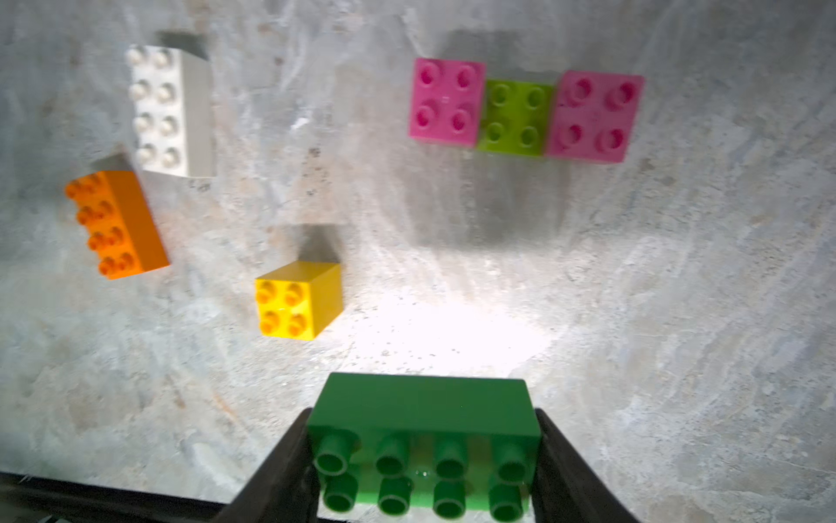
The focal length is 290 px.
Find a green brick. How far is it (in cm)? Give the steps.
Location: (416, 440)
Endpoints: (311, 443), (537, 451)
Span in pixels = √((537 − 311)² + (451 − 443)²) = 226 px
True span ≈ 6.1 cm
Depth = focal length × true span / span in pixels = 290 × 6.1 / 226 = 7.8 cm
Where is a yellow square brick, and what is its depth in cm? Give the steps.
Location: (300, 291)
Endpoints: (257, 302), (342, 299)
Span in pixels = √((342 − 257)² + (302 − 299)²) = 85 px
True span ≈ 4.7 cm
Depth = focal length × true span / span in pixels = 290 × 4.7 / 85 = 16.0 cm
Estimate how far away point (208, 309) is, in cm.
21.1
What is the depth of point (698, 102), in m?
0.143
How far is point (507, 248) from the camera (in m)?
0.172
